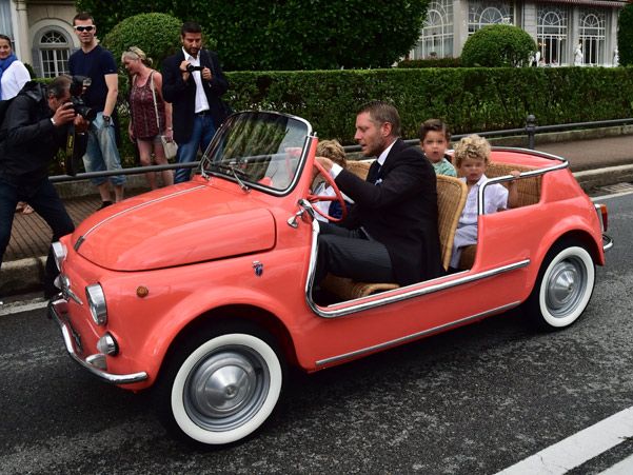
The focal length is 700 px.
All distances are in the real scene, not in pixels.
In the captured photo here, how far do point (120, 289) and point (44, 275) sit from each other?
328 centimetres

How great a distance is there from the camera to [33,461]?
321 cm

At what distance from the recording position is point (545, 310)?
15.0 ft

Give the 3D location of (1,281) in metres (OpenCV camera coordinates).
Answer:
(-2.62, 0.37, 5.75)

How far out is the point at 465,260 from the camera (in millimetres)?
4346

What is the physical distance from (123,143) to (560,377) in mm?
7519

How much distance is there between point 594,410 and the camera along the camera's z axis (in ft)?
11.8

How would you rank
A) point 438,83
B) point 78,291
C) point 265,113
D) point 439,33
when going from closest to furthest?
1. point 78,291
2. point 265,113
3. point 438,83
4. point 439,33

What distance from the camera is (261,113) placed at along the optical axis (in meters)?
4.07

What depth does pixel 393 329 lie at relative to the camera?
374 centimetres

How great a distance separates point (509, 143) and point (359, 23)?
4022 millimetres

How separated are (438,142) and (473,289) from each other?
1.44 m

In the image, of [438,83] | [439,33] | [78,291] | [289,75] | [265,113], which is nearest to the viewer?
[78,291]

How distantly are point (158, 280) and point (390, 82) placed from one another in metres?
9.73

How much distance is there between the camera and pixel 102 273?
3.20 meters

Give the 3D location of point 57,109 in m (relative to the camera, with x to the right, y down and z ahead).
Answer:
(-1.86, -0.92, 4.96)

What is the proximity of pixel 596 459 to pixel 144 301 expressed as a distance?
213cm

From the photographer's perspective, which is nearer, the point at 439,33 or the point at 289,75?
the point at 289,75

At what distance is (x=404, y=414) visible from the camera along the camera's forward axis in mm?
3597

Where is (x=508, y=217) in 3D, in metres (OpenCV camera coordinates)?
(1.15, -0.12, 4.21)

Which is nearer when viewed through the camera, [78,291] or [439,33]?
[78,291]

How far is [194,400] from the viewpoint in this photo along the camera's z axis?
322 centimetres
